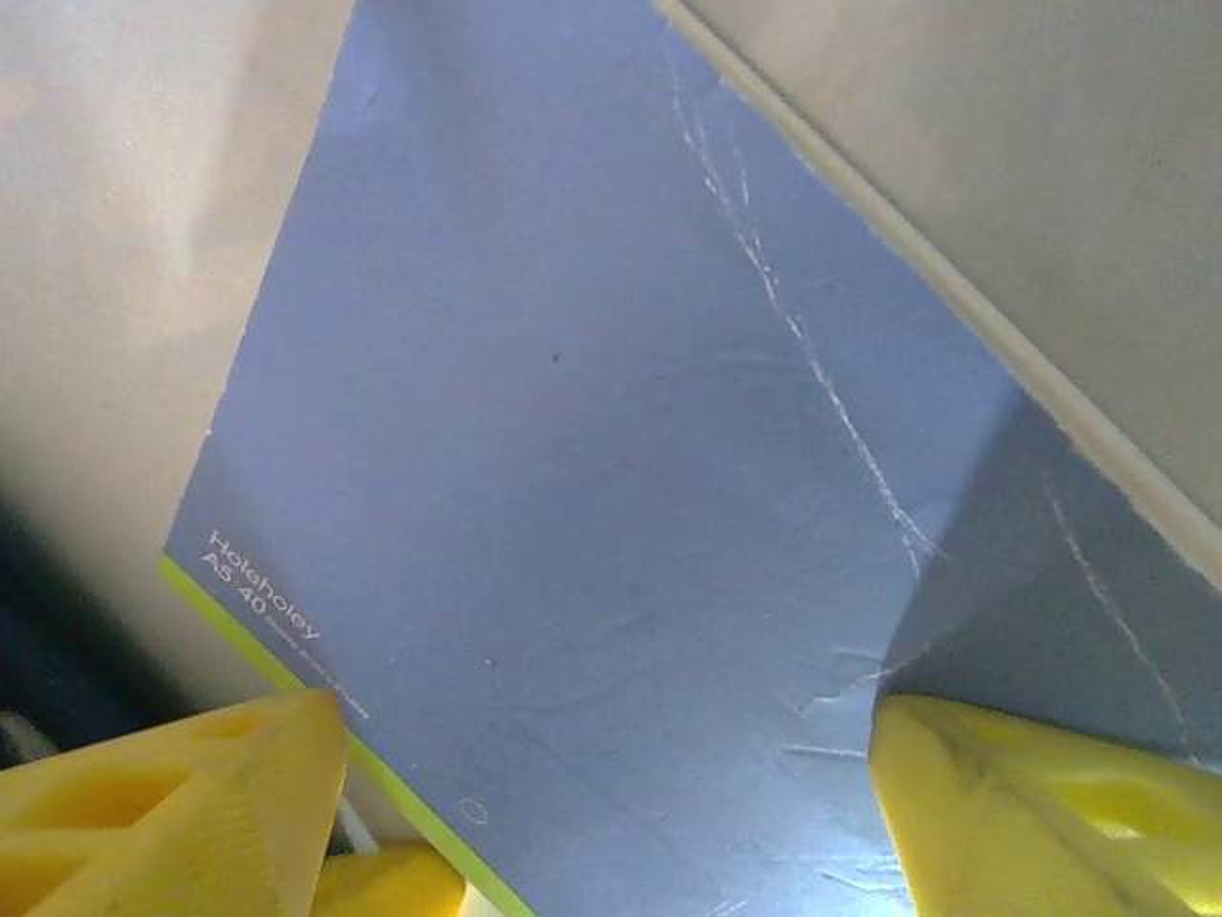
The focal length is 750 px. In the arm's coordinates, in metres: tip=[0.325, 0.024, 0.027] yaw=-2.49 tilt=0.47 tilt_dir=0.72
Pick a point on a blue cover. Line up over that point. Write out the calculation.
Blue cover: pixel (573, 440)
Where the gripper would land: (660, 660)
Gap right in the image ≈ -0.013 m
Gap up in the image ≈ 0.031 m
Image right, in the arm's axes = (cos(yaw), sin(yaw)) = (cos(-2.49), sin(-2.49)) = (-0.795, -0.606)
Image up, in the arm's axes = (-sin(yaw), cos(yaw)) = (0.606, -0.795)
Move = gap right * image right + gap up * image up = -0.013 * (-0.795, -0.606) + 0.031 * (0.606, -0.795) = (0.029, -0.017) m
New position = tip + move = (0.325, 0.024) + (0.029, -0.017) = (0.354, 0.007) m
Length of the move = sqrt(0.029^2 + (-0.017)^2) = 0.034 m
Lined up before the move (within 0.02 m)? 0.034 >= 0.02, so no
